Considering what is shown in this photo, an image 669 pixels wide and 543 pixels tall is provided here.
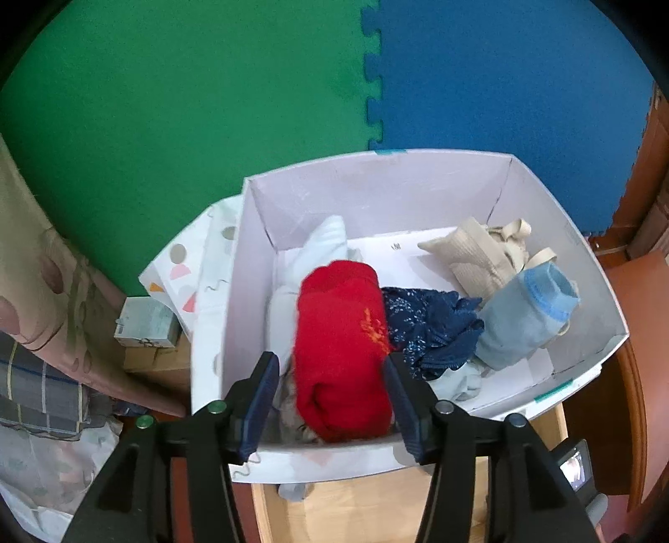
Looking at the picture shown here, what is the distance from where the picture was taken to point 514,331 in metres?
0.144

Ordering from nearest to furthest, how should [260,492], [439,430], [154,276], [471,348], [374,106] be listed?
[439,430], [471,348], [260,492], [374,106], [154,276]

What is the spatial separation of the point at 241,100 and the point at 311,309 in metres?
0.321

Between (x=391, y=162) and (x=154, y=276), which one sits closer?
(x=391, y=162)

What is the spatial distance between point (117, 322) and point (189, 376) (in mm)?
235

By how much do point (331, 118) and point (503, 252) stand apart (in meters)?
0.294

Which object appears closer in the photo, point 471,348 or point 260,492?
point 471,348

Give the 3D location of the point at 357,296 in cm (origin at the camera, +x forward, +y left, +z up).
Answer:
(15.5, -1.6, -0.5)

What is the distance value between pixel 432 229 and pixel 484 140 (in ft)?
0.806

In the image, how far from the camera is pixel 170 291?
0.344m

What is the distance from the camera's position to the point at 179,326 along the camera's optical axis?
523 millimetres

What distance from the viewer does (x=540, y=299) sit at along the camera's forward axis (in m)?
0.125

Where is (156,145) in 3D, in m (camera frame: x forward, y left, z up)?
(0.289, 0.274, 0.223)

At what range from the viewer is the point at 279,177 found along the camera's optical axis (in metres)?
0.218

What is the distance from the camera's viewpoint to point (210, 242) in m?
0.309

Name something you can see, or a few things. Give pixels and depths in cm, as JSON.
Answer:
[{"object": "light blue roll", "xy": [523, 318], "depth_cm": 13.7}, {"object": "white box", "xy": [376, 184], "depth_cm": 23.6}, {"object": "red rolled garment", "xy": [341, 347], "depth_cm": 12.7}, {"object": "small carton", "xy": [146, 326], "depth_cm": 48.1}]

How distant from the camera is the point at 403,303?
0.177 meters

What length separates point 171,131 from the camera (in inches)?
10.99
